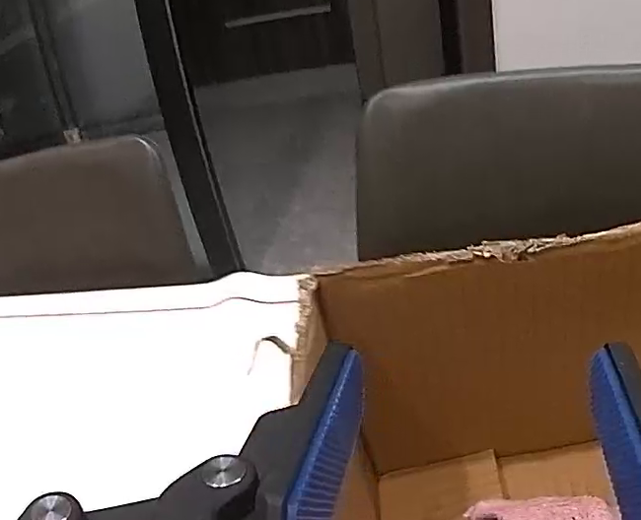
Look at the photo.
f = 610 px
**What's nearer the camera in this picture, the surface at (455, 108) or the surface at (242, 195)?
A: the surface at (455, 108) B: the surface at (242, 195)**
A: the surface at (455, 108)

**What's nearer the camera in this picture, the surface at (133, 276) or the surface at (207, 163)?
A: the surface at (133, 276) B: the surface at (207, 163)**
A: the surface at (133, 276)

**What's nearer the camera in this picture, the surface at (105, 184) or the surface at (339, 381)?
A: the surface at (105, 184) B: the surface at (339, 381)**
B: the surface at (339, 381)

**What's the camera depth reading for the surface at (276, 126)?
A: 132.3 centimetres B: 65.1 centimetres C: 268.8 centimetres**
C: 268.8 centimetres

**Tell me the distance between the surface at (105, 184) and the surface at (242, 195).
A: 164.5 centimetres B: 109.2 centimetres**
A: 164.5 centimetres

